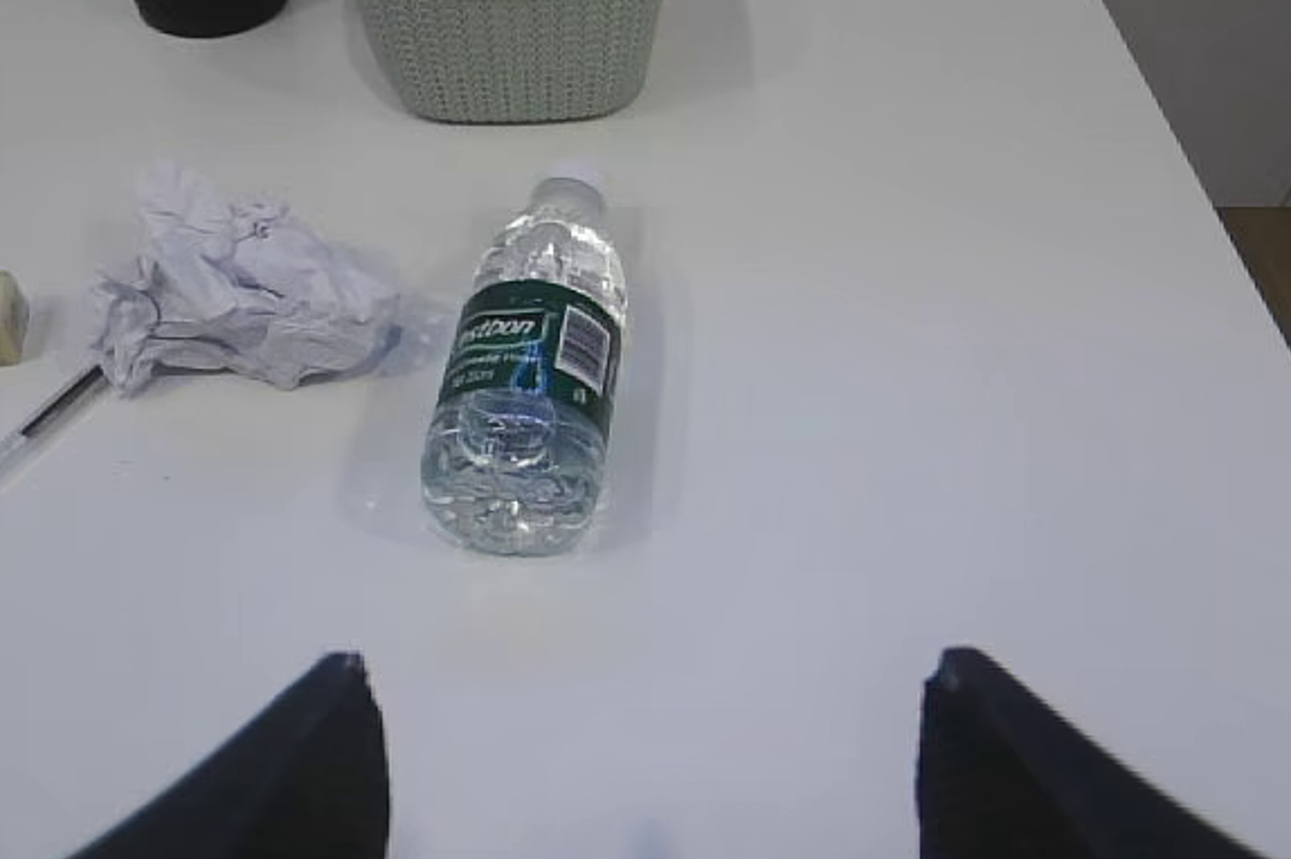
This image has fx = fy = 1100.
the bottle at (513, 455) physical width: 2.3 inches
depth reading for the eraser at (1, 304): 17.1 inches
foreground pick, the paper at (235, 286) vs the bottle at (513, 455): the bottle
